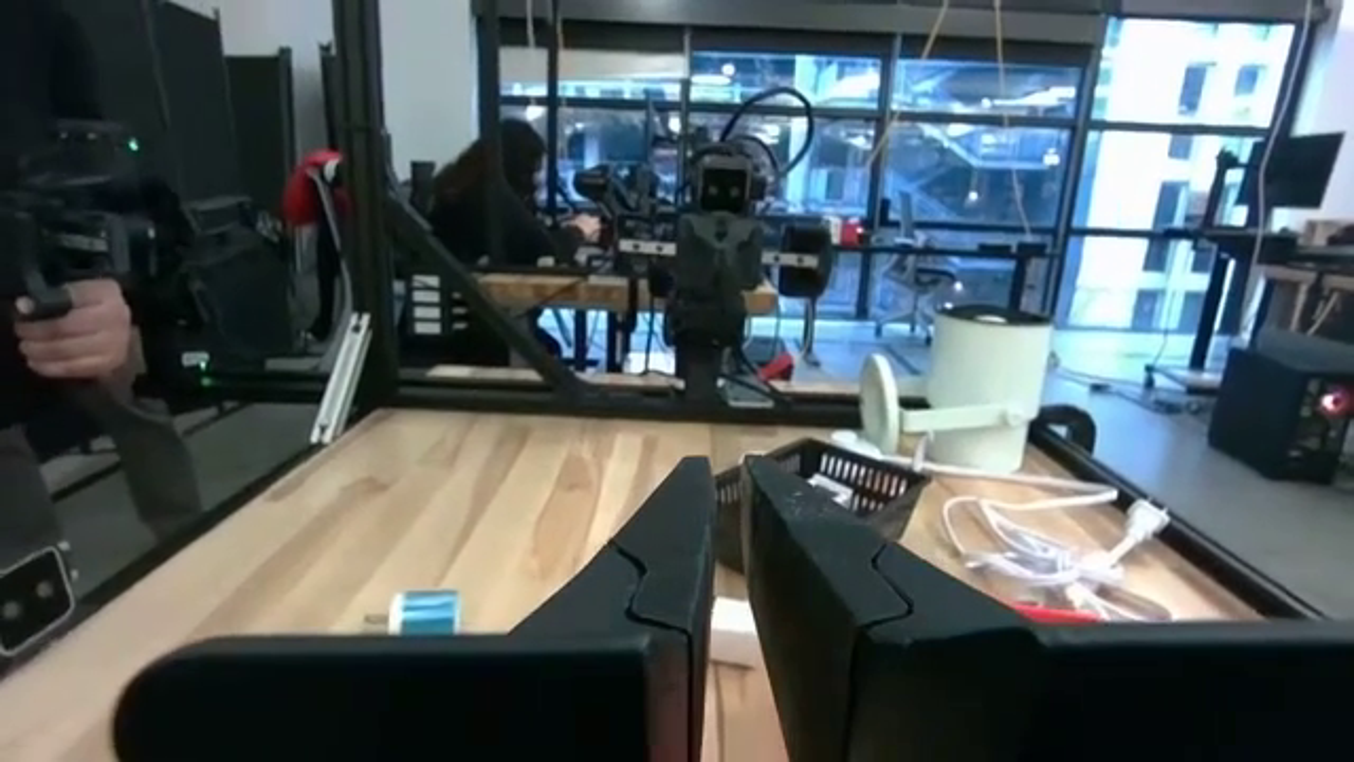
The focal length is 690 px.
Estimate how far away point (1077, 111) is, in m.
4.441
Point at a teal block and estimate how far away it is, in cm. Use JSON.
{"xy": [426, 614], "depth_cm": 37.0}
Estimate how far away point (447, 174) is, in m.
1.924
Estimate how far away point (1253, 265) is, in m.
3.252
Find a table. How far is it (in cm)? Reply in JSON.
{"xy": [529, 291], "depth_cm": 174.1}
